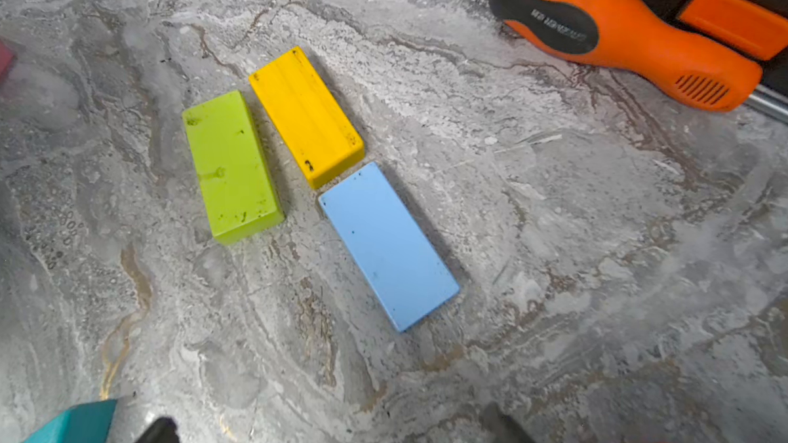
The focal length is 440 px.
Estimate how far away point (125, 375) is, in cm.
18.2
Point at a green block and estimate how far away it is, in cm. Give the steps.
Position in the image: (238, 194)
Opposite edges: (208, 100), (251, 234)
Size in the image = √((251 - 208)² + (234 - 100)²) = 141 px
Actual size ≈ 6.2 cm
Distance = focal length × actual size / size in the image = 440 × 6.2 / 141 = 19.3 cm
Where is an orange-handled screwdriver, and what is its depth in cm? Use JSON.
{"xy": [575, 14], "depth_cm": 18.4}
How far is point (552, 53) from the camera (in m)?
0.20
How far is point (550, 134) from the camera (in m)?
0.20
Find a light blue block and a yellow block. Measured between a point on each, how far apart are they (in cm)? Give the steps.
Light blue block: at (404, 270), depth ≈ 17.1 cm
Yellow block: at (322, 139), depth ≈ 19.4 cm
Offset in the image plane ≈ 6.0 cm
Depth offset = 19.4 - 17.1 = 2.3 cm
Distance = √(offset in the image plane² + depth offset²) = √(6.0² + 2.3²) = 6.4 cm
